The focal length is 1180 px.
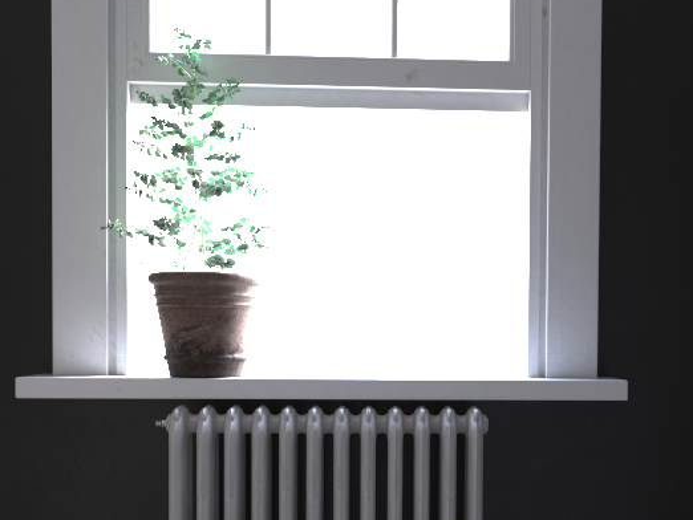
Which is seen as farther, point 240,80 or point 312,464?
point 240,80

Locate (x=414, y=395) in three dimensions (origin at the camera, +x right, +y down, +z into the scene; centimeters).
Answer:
(22, 45, 384)

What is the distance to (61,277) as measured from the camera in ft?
13.3

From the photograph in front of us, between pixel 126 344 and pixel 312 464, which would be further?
pixel 126 344

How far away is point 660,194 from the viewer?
4150 millimetres

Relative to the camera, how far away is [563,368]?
157 inches

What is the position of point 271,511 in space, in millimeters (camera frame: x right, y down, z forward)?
(-265, 885, 4128)

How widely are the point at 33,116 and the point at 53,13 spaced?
360mm

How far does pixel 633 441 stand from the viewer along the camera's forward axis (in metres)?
4.10

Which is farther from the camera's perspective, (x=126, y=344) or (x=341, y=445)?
(x=126, y=344)

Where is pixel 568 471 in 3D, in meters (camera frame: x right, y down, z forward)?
(0.79, 0.75, 4.10)

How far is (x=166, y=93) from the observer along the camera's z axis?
4161 millimetres

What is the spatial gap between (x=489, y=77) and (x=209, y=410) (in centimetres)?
147

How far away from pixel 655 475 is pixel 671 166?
43.7 inches

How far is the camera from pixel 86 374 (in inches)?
159

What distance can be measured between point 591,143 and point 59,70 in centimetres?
180

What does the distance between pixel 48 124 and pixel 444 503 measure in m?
1.88

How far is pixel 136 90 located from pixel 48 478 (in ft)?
4.49

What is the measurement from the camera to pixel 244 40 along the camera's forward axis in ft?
13.6

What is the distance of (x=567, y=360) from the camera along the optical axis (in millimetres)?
3988

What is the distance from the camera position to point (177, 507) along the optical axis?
12.3 ft
